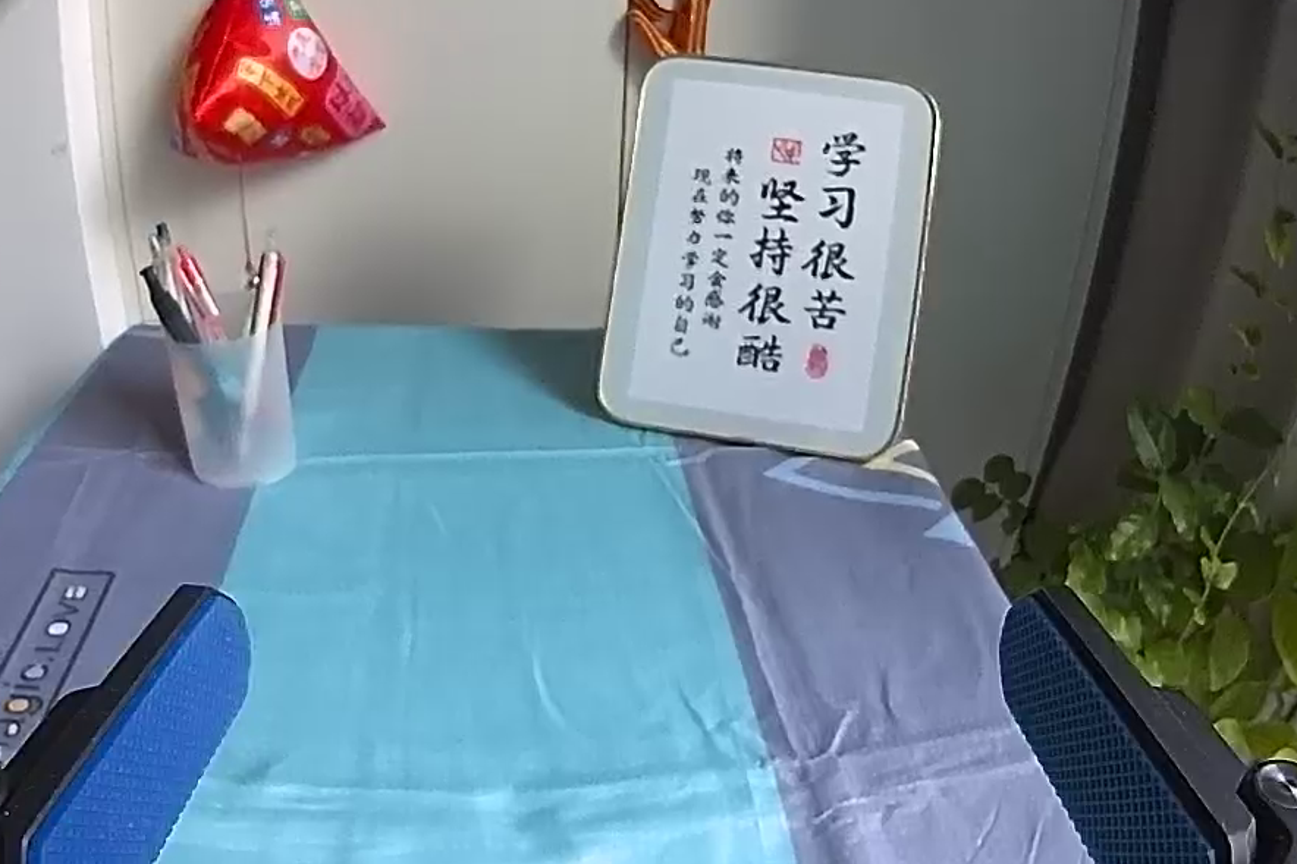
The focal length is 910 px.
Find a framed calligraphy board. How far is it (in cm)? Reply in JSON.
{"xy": [773, 258], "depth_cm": 55.5}
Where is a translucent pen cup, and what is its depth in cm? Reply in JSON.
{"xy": [231, 405], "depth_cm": 46.6}
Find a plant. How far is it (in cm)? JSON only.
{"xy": [1266, 544], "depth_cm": 54.9}
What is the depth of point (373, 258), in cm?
87.9
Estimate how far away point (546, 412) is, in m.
0.583
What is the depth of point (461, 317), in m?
0.911
